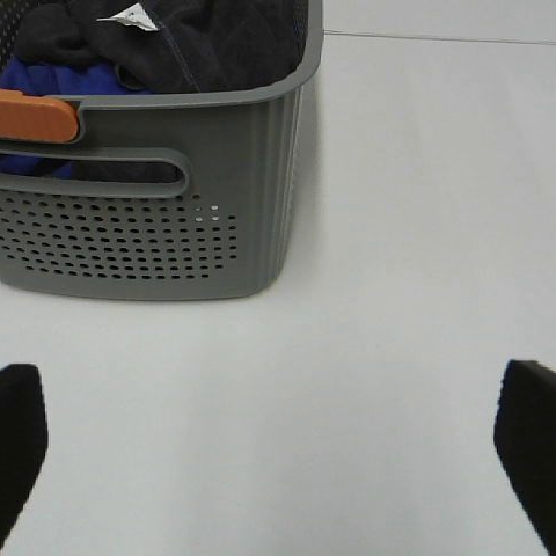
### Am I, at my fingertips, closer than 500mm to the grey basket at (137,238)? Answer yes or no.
yes

